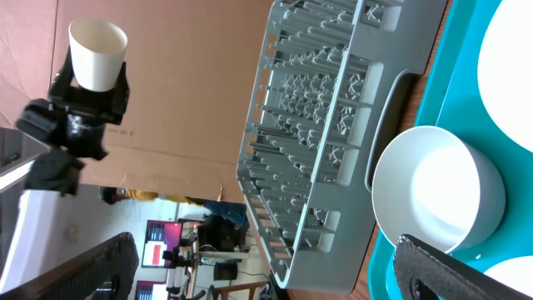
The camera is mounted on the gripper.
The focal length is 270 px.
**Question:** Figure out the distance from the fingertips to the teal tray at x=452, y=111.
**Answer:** 27.5 centimeters

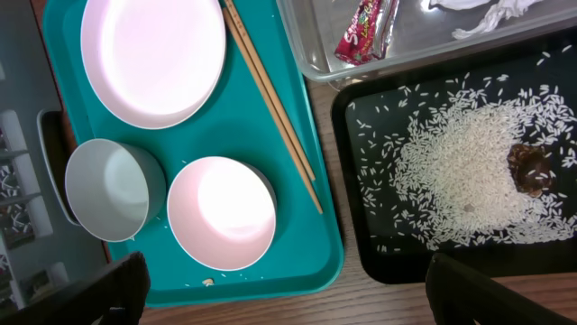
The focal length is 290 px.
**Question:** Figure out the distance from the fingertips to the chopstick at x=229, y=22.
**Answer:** 28.2 centimeters

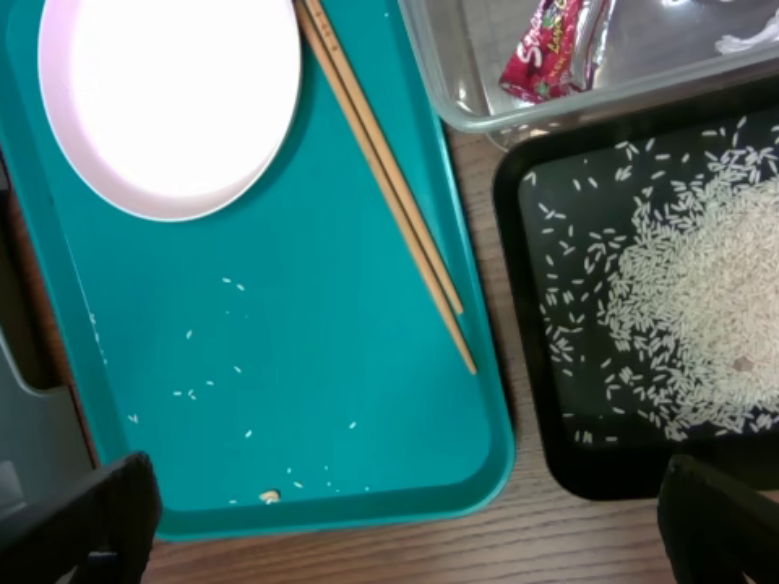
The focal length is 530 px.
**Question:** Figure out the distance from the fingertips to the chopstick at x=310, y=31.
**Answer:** 28.4 centimeters

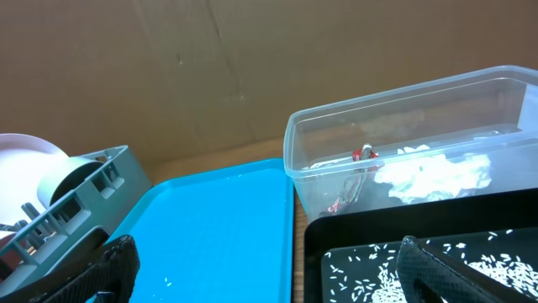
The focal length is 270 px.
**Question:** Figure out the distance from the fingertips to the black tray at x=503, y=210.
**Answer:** 28.5 centimeters

